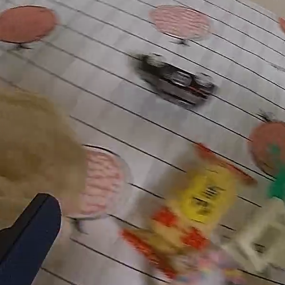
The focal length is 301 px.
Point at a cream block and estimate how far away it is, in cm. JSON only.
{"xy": [266, 230], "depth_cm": 20.3}
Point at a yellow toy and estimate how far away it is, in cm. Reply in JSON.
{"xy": [202, 201], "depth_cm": 20.3}
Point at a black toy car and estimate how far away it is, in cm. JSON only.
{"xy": [175, 80], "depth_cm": 25.3}
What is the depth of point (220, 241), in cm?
21.6
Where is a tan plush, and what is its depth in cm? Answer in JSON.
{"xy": [21, 152], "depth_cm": 14.4}
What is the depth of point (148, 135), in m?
0.25
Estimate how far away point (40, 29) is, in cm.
27.5
